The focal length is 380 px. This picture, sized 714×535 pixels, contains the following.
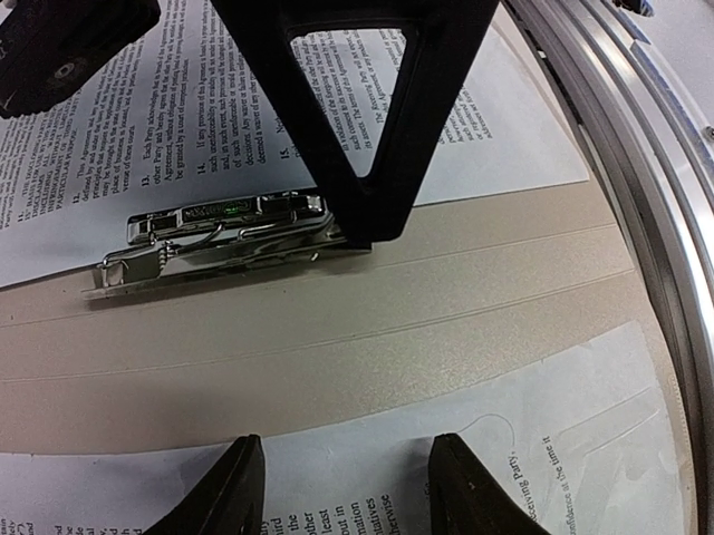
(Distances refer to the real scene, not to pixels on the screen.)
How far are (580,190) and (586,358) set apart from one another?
0.07 meters

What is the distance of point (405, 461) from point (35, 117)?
232mm

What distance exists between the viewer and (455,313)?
0.11 metres

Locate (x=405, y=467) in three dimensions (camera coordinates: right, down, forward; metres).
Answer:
(0.017, 0.058, 0.095)

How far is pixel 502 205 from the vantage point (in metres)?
0.13

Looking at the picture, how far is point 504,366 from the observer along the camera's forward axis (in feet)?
0.35

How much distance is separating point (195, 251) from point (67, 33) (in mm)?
77

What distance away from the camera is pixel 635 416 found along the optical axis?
10.0 cm

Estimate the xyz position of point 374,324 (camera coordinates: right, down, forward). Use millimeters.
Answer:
(8, 19, 111)

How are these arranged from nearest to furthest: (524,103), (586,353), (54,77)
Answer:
(54,77), (586,353), (524,103)

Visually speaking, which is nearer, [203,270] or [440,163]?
[203,270]

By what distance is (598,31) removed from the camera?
178 millimetres

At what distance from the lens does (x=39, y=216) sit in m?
0.12

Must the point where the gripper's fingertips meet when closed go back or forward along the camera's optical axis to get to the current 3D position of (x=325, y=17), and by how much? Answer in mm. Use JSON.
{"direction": "back", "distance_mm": 23}

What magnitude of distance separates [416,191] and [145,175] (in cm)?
10.2

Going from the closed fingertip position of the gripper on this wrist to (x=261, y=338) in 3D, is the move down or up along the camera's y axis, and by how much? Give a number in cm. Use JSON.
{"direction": "up", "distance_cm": 3.0}

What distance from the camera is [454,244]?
12.3 centimetres

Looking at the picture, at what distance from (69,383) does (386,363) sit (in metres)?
0.10

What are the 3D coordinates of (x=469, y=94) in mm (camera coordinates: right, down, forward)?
(55, -75, 153)

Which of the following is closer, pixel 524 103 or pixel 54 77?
pixel 54 77

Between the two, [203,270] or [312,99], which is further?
[203,270]

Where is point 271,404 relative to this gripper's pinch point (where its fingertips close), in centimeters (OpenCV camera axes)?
(-2.1, -1.3, 0.8)

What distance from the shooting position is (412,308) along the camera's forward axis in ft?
0.37

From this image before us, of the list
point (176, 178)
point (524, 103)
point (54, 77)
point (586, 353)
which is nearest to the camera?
point (54, 77)

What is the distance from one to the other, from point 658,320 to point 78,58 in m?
0.22

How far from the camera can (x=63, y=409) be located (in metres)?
0.10

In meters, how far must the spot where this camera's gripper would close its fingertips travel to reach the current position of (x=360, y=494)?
0.01
